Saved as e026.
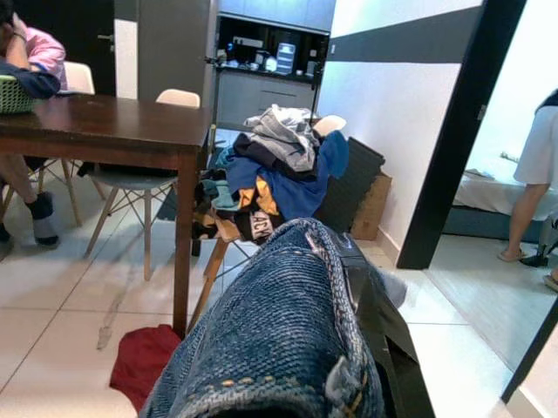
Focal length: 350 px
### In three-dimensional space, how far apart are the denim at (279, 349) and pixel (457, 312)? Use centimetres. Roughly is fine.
Best guess: 163 cm.

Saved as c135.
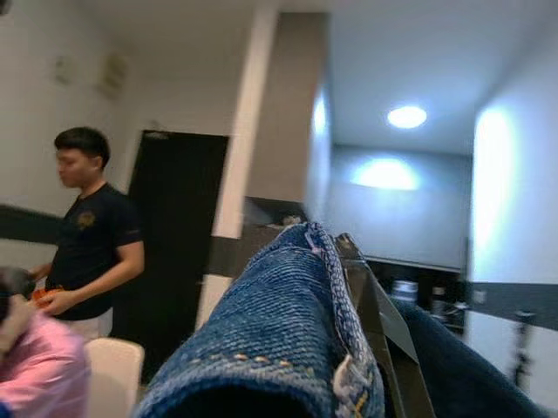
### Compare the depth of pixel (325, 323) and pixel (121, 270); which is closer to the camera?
Pixel (325, 323) sits closer.

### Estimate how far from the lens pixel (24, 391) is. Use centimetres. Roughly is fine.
Pixel (24, 391) sits about 73 cm away.

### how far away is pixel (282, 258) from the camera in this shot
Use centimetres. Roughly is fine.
Pixel (282, 258) sits about 8 cm away.

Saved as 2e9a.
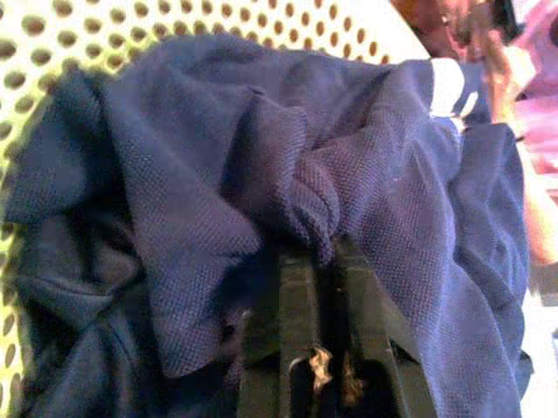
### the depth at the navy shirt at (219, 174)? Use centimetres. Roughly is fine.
11 cm from the camera.

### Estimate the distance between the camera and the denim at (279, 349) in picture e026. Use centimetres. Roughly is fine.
Roughly 6 cm.

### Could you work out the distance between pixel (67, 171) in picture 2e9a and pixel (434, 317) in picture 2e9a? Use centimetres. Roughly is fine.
Straight line: 11 cm.

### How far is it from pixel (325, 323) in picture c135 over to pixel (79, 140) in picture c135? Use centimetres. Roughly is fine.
Straight line: 149 cm.

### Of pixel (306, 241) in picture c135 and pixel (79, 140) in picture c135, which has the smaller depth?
Pixel (306, 241) in picture c135 is closer.

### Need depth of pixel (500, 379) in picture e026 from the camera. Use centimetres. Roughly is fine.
About 117 cm from the camera.

